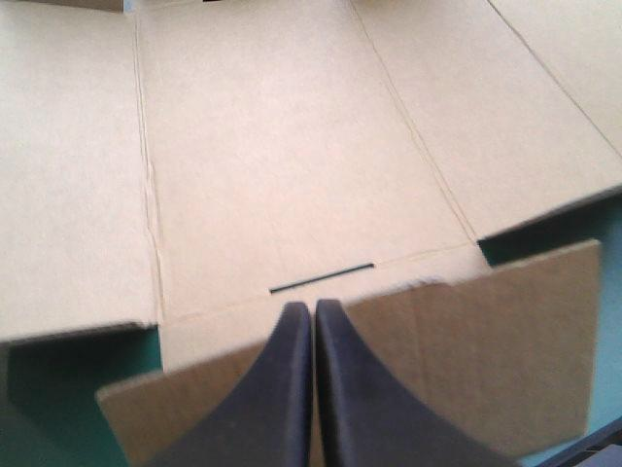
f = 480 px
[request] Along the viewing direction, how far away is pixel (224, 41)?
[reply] 39.2 cm.
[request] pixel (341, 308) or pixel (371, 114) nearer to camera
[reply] Pixel (341, 308).
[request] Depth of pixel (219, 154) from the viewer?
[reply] 32.3 cm.
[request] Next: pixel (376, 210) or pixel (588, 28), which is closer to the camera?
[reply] Pixel (376, 210).
